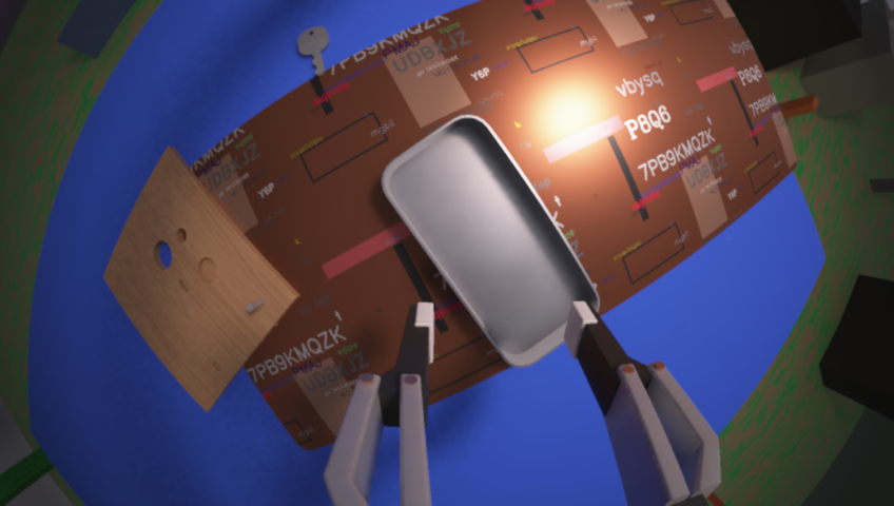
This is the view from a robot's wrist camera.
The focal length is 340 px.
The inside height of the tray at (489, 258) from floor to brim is 2cm.
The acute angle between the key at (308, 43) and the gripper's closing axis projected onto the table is 73 deg.
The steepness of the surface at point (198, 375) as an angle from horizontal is 0 deg.
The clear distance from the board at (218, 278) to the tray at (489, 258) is 9cm.
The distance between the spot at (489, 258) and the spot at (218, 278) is 20cm.
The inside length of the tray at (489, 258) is 16cm.
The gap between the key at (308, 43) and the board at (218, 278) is 12cm.
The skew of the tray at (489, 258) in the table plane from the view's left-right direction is 55 deg.
